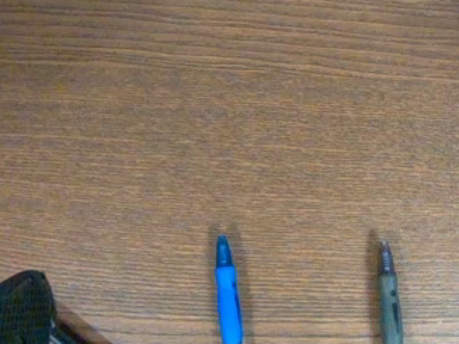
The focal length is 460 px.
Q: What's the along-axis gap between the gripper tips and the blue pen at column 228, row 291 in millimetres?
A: 112 millimetres
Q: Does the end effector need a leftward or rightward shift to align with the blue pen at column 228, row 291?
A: Left
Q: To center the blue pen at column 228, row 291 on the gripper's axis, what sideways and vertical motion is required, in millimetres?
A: Left by 28 millimetres; down by 112 millimetres
